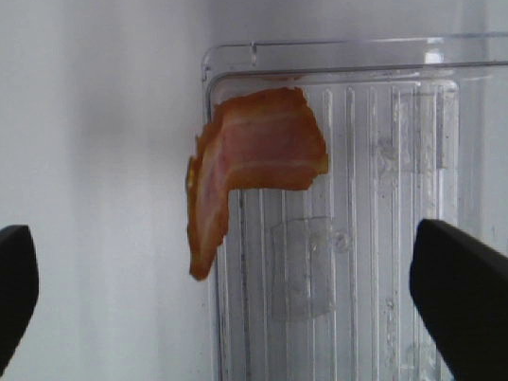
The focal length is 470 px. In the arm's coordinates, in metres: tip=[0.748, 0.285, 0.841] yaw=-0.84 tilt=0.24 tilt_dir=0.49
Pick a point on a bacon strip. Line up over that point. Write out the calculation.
Bacon strip: pixel (255, 148)
Where the gripper would land: (217, 224)
Error right in the image ≈ 0.023 m
Error up in the image ≈ 0.011 m
Image right, in the arm's axes = (cos(yaw), sin(yaw)) = (cos(-0.84), sin(-0.84)) = (0.667, -0.745)
Image up, in the arm's axes = (-sin(yaw), cos(yaw)) = (0.745, 0.667)
Move = error right × image right + error up × image up = 0.023 × (0.667, -0.745) + 0.011 × (0.745, 0.667) = (0.024, -0.010) m
Target = tip + move = (0.748, 0.285) + (0.024, -0.010) = (0.772, 0.275) m
Distance to move = √(0.024² + (-0.010)²) = 0.026 m
Lined up to begin with (within 0.02 m)? 0.026 ≥ 0.02, so no
